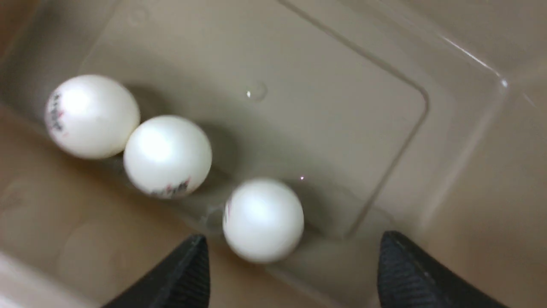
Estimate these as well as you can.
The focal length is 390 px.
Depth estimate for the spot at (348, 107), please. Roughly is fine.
Estimated at 21 cm.
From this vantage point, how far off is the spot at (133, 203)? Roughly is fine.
Approximately 19 cm.
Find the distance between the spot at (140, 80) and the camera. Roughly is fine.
Maybe 21 cm.
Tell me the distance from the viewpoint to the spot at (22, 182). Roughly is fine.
Maybe 16 cm.
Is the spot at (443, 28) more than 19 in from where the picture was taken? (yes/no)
no
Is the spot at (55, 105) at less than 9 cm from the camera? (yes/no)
no
